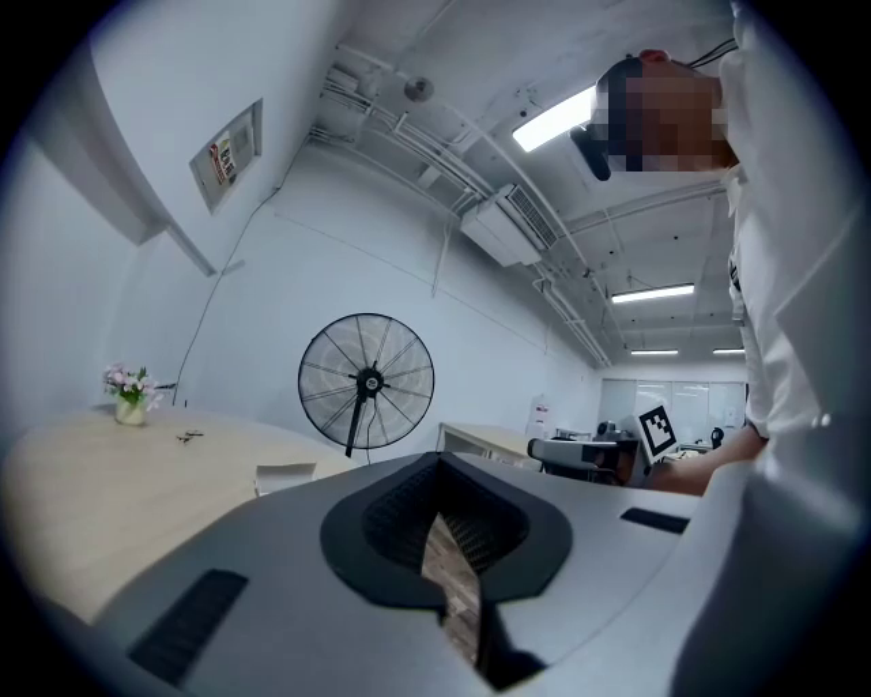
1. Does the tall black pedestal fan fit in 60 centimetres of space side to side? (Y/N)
N.
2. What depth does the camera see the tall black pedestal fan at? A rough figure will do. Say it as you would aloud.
One hundred seventeen centimetres.
